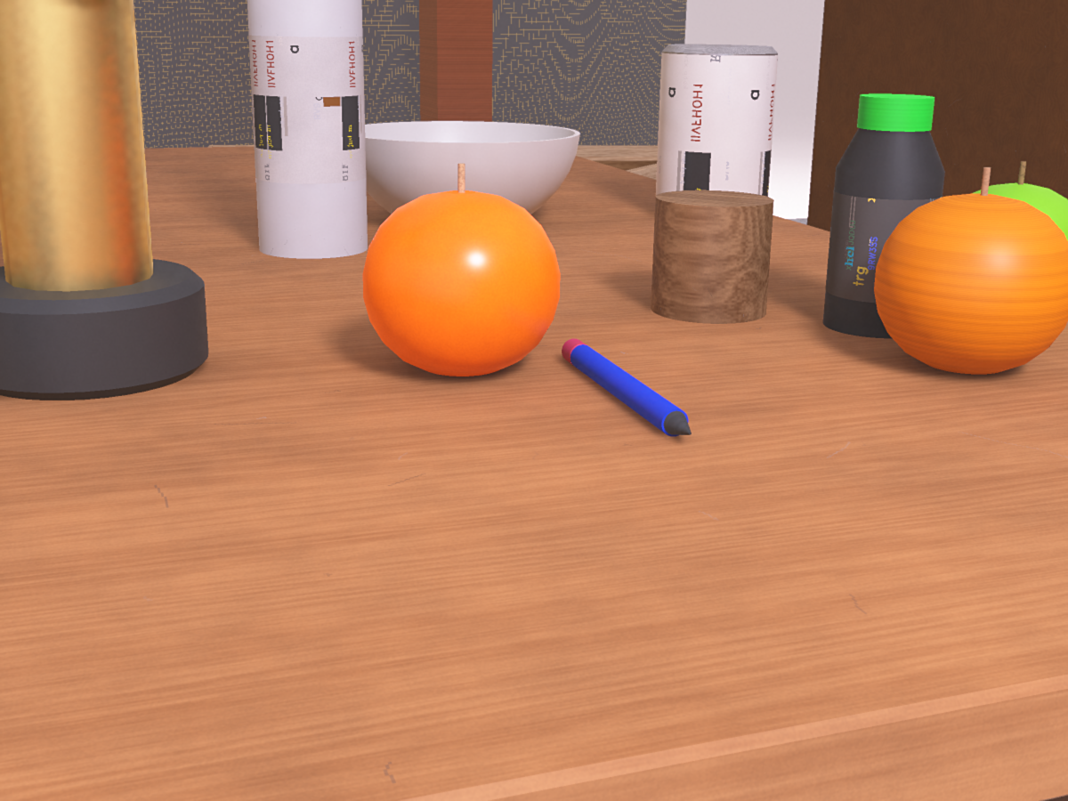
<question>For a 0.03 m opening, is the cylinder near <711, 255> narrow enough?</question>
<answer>No.</answer>
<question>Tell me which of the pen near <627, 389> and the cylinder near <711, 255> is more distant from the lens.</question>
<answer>The cylinder.</answer>
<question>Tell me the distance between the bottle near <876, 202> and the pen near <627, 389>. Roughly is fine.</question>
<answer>Approximately 0.16 m.</answer>
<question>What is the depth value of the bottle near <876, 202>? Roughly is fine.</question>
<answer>Approximately 0.52 m.</answer>
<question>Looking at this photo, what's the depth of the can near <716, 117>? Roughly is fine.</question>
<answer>Approximately 0.79 m.</answer>
